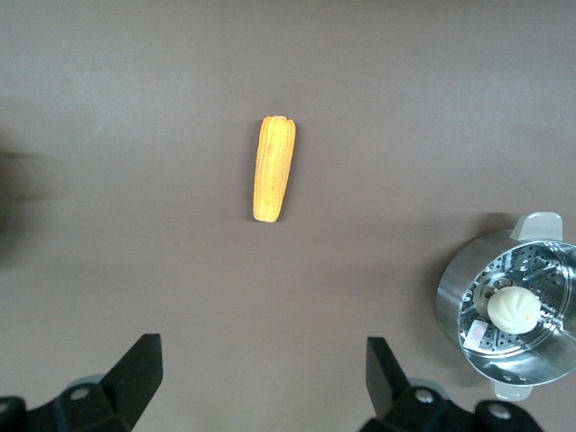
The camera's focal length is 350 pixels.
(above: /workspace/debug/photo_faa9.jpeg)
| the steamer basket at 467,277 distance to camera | 20.4 in |
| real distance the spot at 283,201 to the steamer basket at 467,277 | 11.8 in |
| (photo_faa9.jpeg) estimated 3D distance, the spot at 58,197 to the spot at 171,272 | 8.2 in |
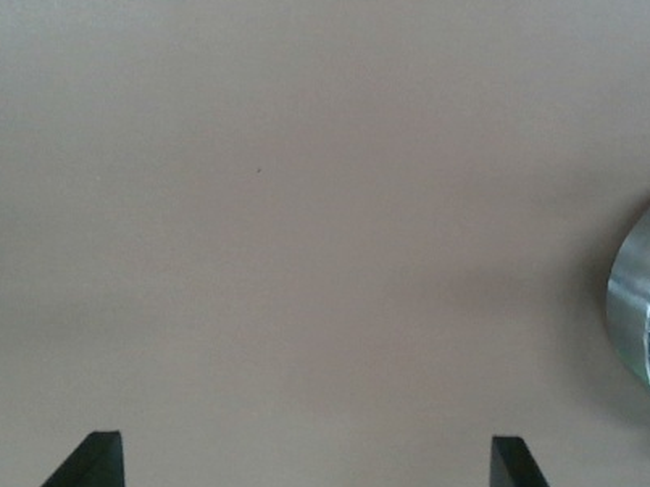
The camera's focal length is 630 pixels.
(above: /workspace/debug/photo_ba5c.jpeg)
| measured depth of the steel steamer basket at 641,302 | 19.1 in |
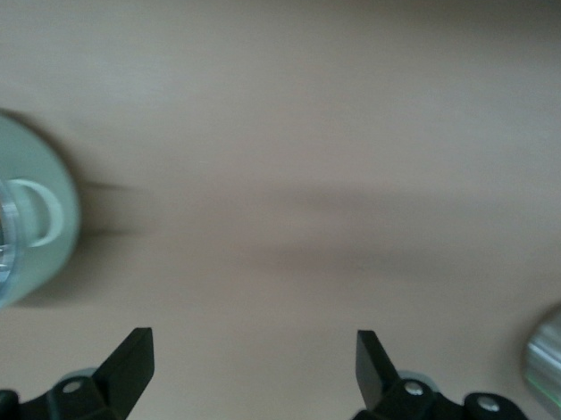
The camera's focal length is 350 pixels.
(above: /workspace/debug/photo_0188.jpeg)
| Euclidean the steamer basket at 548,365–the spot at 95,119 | 29.6 in |
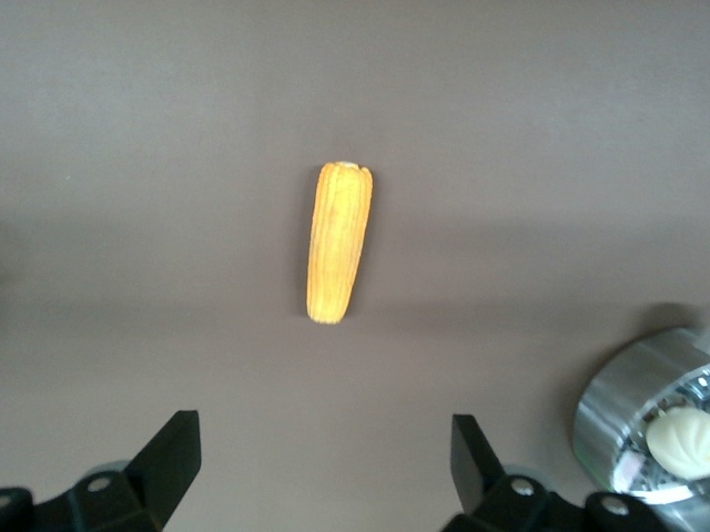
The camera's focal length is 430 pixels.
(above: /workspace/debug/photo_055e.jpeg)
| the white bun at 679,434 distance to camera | 18.6 in |
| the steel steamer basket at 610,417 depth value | 17.4 in |
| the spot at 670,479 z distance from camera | 20.7 in |
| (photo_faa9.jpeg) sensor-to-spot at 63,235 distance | 21.8 in |
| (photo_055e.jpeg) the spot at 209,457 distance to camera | 19.6 in |
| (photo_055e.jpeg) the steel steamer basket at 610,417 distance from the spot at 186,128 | 20.2 in |
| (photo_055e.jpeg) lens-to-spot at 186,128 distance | 15.9 in |
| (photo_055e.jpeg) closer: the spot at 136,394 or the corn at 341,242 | the corn at 341,242 |
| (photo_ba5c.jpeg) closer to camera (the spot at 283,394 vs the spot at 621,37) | the spot at 621,37 |
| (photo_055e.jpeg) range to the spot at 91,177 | 16.2 in |
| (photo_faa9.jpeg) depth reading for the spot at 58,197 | 21.3 in |
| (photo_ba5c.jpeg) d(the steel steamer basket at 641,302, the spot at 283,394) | 12.7 in |
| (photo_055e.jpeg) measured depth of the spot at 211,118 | 15.8 in |
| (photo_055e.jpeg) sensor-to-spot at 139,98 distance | 15.6 in |
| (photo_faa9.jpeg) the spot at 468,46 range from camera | 20.4 in |
